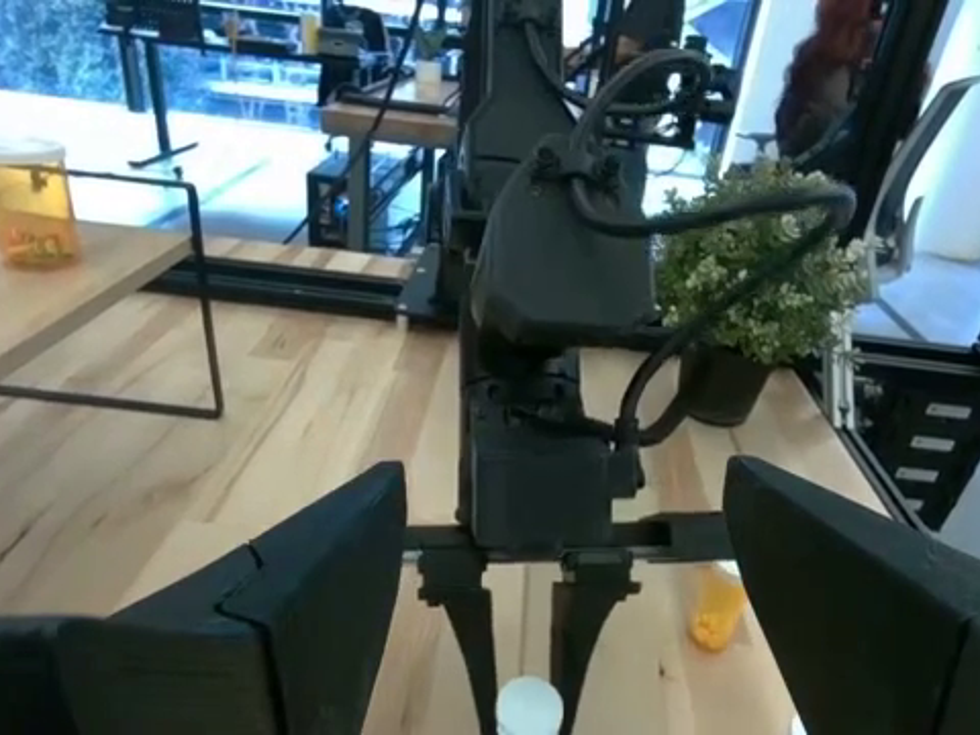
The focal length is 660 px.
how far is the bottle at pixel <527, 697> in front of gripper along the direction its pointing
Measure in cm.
11
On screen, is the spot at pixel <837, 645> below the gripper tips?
yes
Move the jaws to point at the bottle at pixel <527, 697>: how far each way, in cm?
left by 0, down by 16
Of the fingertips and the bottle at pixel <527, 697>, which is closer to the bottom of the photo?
the bottle at pixel <527, 697>
